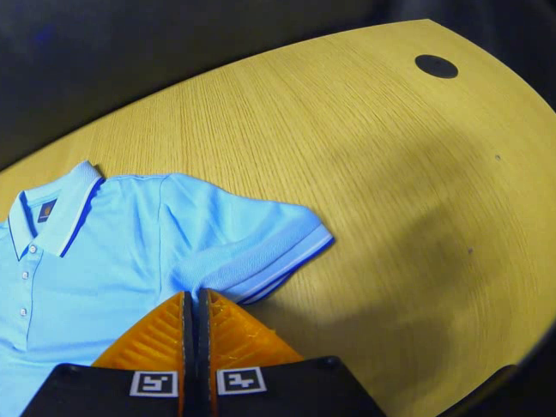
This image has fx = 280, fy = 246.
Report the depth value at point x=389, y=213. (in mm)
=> Its depth is about 187 millimetres.
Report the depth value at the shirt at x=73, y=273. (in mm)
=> Its depth is about 195 millimetres.
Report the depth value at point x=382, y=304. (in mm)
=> Its depth is about 158 millimetres.
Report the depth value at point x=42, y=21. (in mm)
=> Its depth is about 148 millimetres.
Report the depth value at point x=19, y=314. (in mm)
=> Its depth is about 169 millimetres.
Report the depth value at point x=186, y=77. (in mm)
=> Its depth is about 313 millimetres.
